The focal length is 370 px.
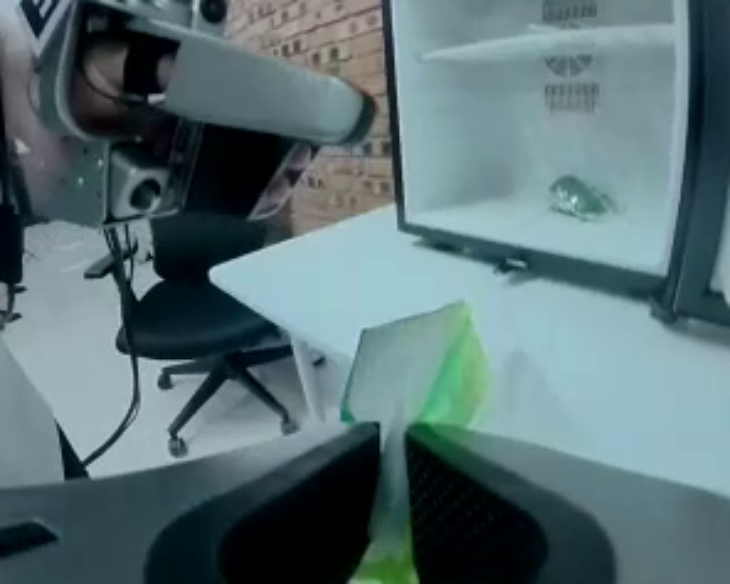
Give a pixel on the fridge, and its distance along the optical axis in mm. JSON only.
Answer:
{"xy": [561, 99], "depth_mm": 489}

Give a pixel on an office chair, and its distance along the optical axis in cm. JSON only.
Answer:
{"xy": [191, 321], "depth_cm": 107.9}

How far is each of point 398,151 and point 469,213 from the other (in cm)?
15.0

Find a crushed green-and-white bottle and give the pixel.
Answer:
(422, 365)

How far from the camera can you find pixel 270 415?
51.38 inches

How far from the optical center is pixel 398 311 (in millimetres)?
422

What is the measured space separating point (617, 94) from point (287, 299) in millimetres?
556

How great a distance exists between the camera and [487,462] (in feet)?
0.280

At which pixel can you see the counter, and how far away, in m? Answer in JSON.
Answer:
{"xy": [672, 380], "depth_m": 0.254}

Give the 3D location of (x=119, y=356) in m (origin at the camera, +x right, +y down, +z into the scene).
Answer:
(-1.219, 0.347, 1.714)

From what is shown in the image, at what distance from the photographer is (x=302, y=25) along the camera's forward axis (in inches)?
40.89

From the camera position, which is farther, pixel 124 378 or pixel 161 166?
pixel 124 378

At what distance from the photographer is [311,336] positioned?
402mm

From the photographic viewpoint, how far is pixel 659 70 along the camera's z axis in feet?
1.184

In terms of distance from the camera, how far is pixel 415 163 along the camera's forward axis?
54.3 centimetres

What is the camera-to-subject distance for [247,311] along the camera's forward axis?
3.601ft

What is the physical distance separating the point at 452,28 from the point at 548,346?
0.517 meters

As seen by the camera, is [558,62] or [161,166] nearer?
[161,166]

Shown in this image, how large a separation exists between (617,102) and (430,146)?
11.79 inches

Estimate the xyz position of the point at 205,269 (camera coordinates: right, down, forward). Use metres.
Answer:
(-0.594, -0.072, 1.346)
